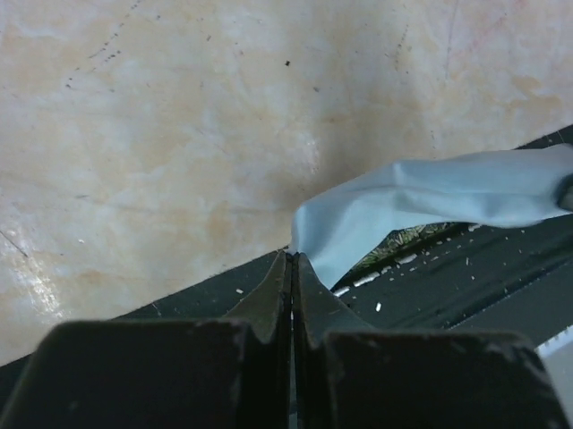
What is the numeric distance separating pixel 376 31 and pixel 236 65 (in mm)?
96

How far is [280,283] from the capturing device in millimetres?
106

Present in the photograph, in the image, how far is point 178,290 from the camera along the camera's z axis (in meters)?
0.21

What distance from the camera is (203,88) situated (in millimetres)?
201

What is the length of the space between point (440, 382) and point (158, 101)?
7.97 inches

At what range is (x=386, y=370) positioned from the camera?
31 mm

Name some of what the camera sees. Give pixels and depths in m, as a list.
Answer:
- light blue wiping cloth (430, 206): 0.156 m

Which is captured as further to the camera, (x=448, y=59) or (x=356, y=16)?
(x=448, y=59)

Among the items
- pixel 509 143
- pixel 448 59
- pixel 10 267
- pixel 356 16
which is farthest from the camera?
pixel 509 143

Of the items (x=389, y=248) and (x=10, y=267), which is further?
(x=389, y=248)

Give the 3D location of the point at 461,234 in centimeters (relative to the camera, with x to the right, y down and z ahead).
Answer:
(12.5, 1.4, 25.6)

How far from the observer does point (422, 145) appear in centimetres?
24.3

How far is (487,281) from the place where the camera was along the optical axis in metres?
0.26

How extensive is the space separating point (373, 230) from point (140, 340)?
0.436 feet

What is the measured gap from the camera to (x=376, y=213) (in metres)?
0.15

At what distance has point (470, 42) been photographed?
0.25 meters

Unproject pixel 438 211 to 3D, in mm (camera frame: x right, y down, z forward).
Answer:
(66, -2, 157)

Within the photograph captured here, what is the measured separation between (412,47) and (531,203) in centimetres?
15.1
